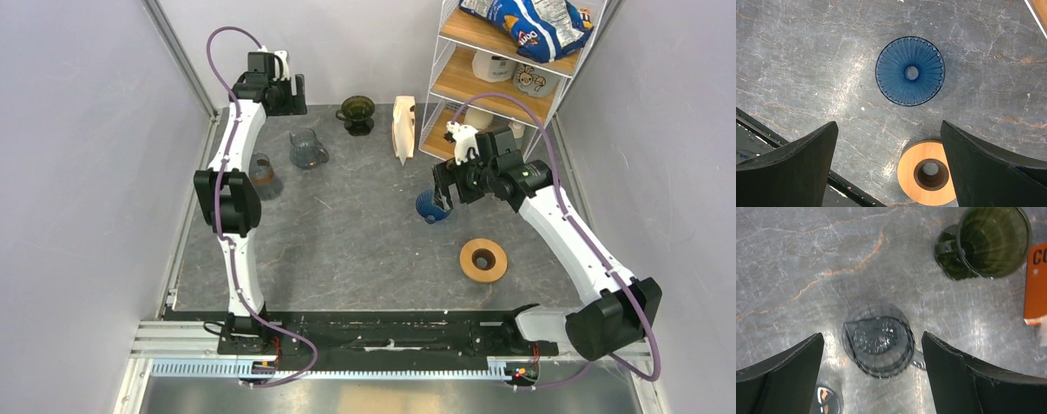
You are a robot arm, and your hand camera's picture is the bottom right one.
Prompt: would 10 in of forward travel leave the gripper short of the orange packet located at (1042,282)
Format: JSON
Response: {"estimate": false}

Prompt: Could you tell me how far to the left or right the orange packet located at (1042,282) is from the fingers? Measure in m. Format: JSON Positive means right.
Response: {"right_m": 0.275}

